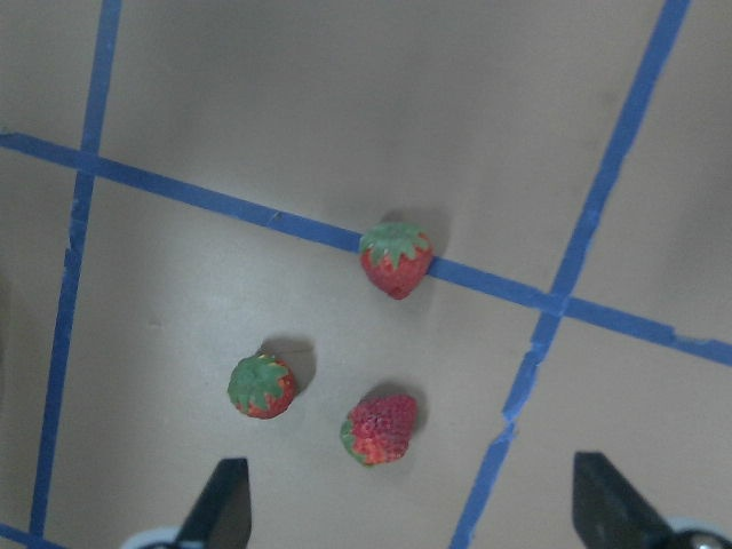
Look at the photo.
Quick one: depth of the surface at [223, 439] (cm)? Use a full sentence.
The picture puts the surface at [223, 439] at a depth of 28.7 cm.

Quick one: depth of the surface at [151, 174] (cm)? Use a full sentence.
The picture puts the surface at [151, 174] at a depth of 26.0 cm.

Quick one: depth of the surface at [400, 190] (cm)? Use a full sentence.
The picture puts the surface at [400, 190] at a depth of 24.5 cm.

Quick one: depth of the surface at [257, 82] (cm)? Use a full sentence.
The picture puts the surface at [257, 82] at a depth of 24.3 cm.

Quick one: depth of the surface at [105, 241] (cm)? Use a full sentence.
The picture puts the surface at [105, 241] at a depth of 27.1 cm.

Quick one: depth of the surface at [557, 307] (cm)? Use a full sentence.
The picture puts the surface at [557, 307] at a depth of 24.6 cm.

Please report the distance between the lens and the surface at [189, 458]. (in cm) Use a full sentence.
The range from the camera to the surface at [189, 458] is 29.2 cm.

